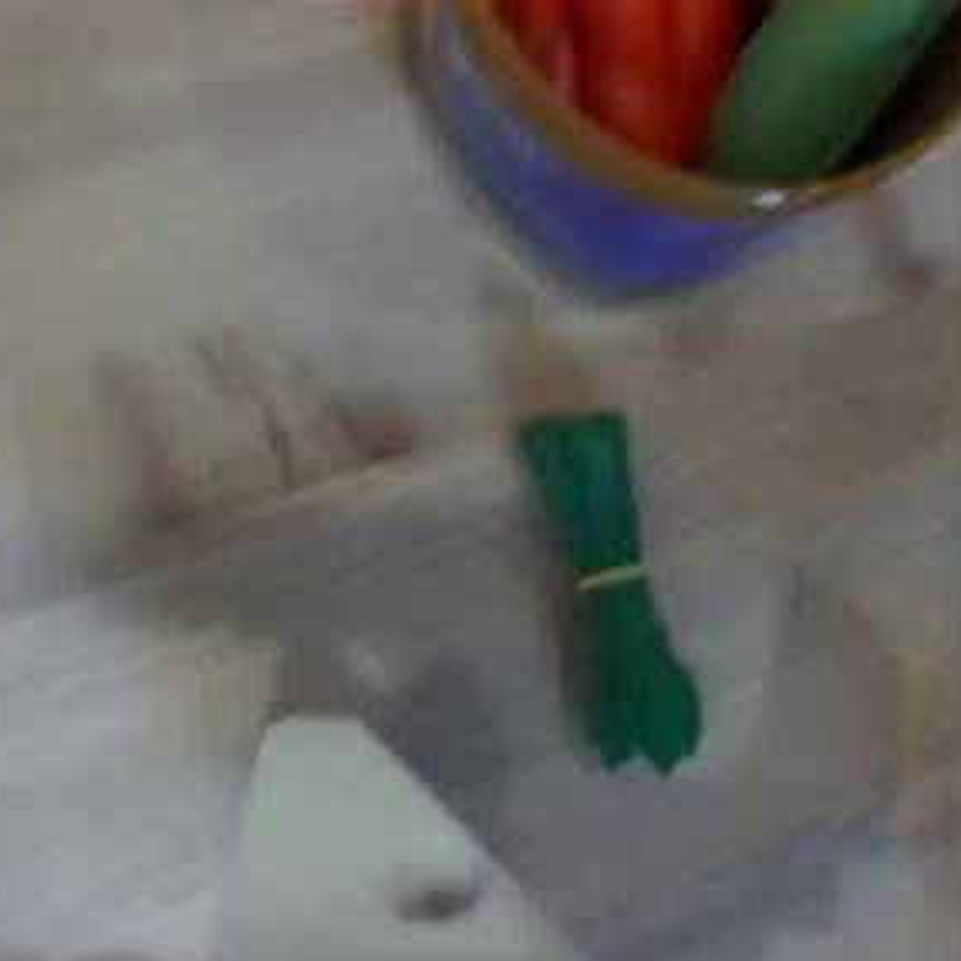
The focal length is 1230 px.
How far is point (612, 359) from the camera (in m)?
0.366
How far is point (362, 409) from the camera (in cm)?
34.5
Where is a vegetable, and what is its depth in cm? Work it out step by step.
Location: (608, 632)
Edges: (572, 416), (654, 771)
Apparent size = √((654 - 572)² + (771 - 416)²) = 364 px
Actual size ≈ 10.5 cm
Depth = focal length · actual size / apparent size = 1230 · 10.5 / 364 = 35.5 cm
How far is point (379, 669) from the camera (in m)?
0.339
